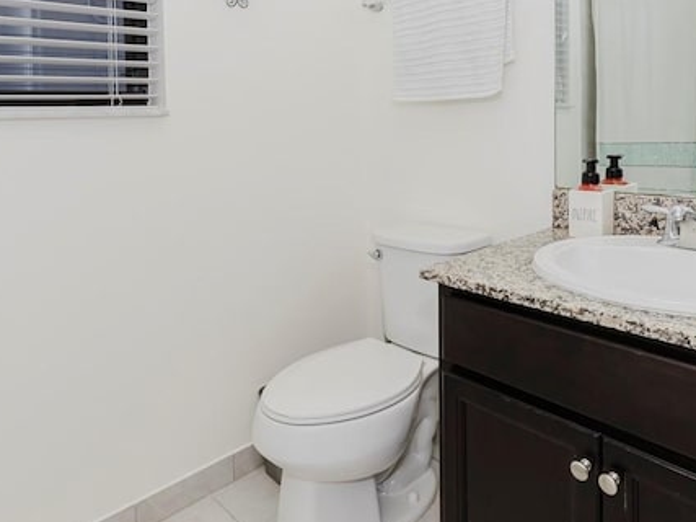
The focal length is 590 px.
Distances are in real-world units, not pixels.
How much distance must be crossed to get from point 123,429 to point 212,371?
11.5 inches

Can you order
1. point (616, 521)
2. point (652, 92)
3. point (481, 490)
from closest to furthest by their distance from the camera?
point (616, 521), point (481, 490), point (652, 92)

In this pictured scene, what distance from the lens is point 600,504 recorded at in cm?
96

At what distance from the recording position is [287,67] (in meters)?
1.85

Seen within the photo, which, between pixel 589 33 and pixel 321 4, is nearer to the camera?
pixel 589 33

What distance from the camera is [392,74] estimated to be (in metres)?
1.94

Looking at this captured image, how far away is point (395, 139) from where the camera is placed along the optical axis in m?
2.00

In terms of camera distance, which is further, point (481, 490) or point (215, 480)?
point (215, 480)

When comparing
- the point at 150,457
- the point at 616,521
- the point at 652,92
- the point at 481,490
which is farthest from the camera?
the point at 150,457

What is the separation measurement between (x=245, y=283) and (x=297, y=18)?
2.82 feet

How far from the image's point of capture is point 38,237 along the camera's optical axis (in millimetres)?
1421

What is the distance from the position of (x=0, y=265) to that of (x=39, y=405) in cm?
36

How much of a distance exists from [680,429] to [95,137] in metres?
1.39

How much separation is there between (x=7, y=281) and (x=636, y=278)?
1.40 m

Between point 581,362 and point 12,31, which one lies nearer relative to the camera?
point 581,362

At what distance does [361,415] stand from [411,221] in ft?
2.53

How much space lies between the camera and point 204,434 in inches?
71.6

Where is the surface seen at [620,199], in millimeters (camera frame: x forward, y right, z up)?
(1394, 650, 147)

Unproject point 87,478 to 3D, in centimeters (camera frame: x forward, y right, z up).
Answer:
(158, -68, -57)

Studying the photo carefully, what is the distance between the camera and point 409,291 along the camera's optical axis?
1800 millimetres

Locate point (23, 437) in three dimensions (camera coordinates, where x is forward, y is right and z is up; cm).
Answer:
(146, -79, -43)

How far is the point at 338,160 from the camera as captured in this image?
204 centimetres

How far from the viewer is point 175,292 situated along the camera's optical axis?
66.5 inches
